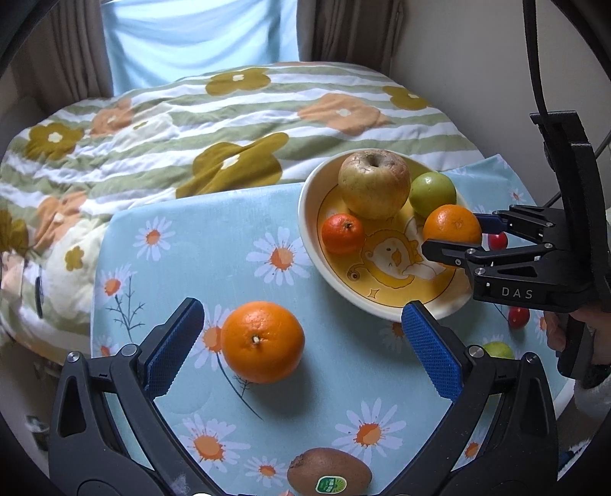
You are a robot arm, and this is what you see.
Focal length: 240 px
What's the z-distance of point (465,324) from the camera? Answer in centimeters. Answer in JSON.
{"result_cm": 18.7}
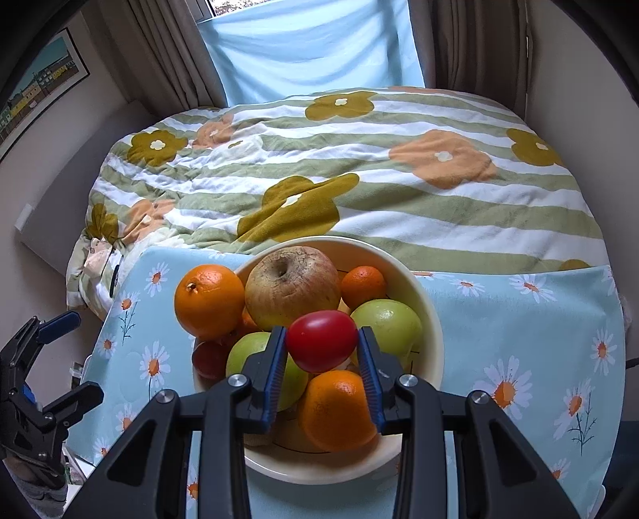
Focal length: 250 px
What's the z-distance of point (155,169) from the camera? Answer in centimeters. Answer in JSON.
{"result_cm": 81.7}
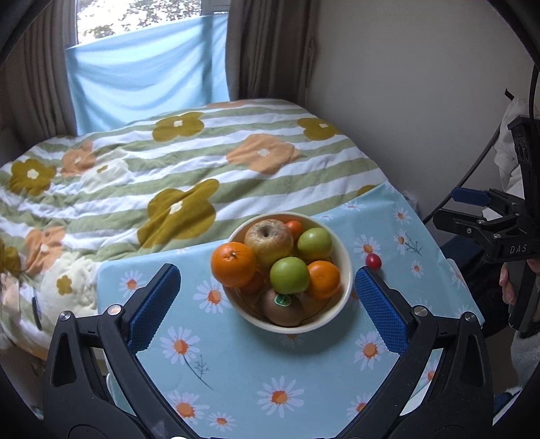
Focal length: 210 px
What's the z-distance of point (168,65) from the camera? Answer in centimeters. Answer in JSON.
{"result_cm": 99.3}
